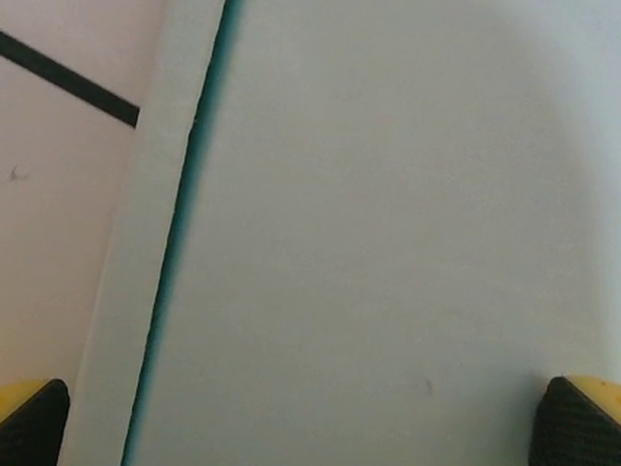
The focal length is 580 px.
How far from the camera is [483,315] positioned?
0.091 metres

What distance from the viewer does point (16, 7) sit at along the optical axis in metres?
0.096

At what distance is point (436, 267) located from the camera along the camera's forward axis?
0.289 ft

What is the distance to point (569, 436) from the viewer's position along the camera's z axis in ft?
0.290

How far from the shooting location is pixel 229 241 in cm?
7.9

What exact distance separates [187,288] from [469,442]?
5.1 centimetres

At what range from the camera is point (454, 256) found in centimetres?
8.9

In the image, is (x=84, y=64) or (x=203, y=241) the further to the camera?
(x=84, y=64)

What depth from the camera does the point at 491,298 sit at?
0.091 metres

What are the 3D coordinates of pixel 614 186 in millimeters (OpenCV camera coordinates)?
(53, -8, 101)

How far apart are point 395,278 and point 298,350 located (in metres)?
0.018

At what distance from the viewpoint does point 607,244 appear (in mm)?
100

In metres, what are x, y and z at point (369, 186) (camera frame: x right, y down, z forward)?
(0.009, -0.007, 0.085)

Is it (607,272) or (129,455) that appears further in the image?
(607,272)

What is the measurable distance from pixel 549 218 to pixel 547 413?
3.1 centimetres

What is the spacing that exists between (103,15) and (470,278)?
0.258 ft

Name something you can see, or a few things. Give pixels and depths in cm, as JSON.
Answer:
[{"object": "box", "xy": [418, 209], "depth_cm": 8.7}]
